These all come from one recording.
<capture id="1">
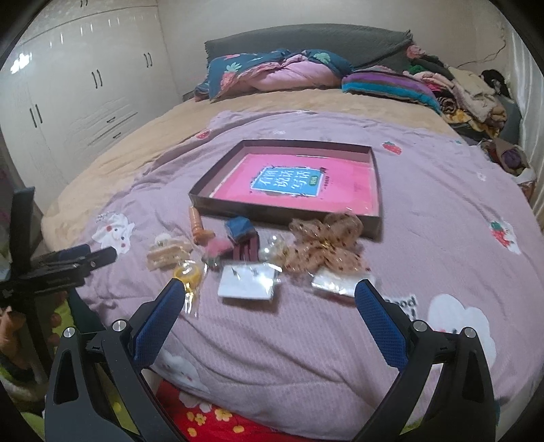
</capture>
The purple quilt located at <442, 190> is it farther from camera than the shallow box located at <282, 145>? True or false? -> false
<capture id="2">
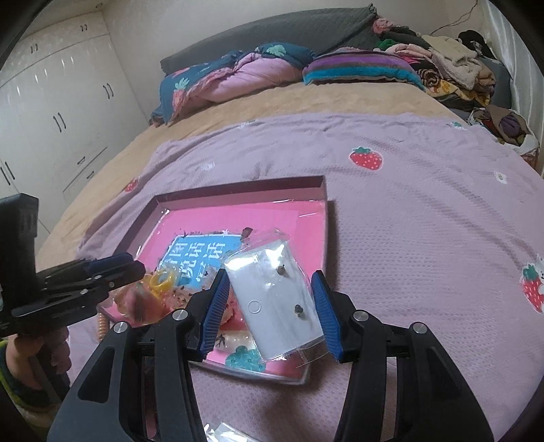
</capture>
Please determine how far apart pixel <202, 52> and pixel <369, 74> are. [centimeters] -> 165.7
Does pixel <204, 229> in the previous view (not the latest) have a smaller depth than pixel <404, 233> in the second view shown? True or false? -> false
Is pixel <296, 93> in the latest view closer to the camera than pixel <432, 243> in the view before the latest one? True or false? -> false
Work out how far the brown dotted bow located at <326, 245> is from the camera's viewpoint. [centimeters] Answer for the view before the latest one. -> 24.4
